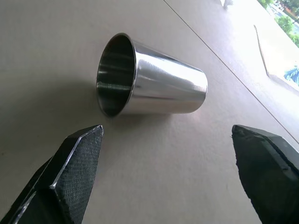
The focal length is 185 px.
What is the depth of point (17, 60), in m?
0.128
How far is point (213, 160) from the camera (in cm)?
18.3
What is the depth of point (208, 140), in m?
0.192
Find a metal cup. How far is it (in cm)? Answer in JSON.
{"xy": [149, 84], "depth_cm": 12.6}
